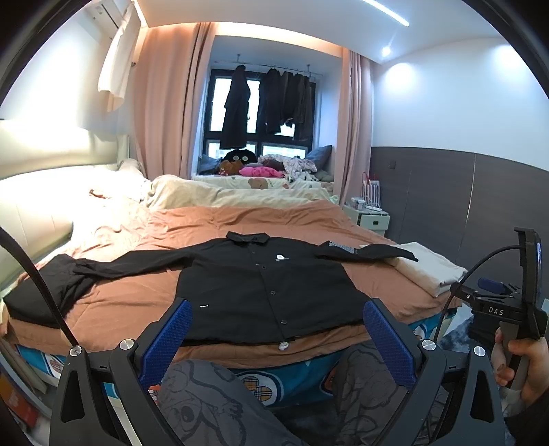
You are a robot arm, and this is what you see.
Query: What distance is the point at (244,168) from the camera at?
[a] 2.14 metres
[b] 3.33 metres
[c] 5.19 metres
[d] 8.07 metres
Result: [a]
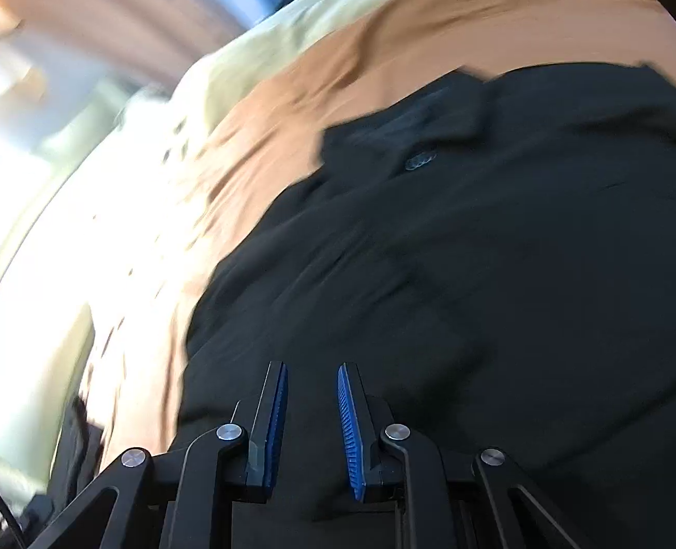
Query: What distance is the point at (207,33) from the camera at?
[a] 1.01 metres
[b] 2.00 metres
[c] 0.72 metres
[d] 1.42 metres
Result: [a]
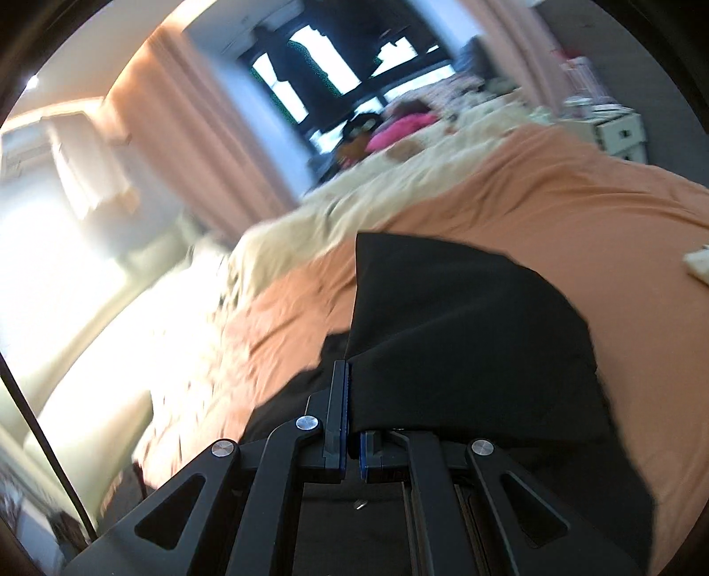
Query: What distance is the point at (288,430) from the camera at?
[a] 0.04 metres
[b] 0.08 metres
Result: [b]
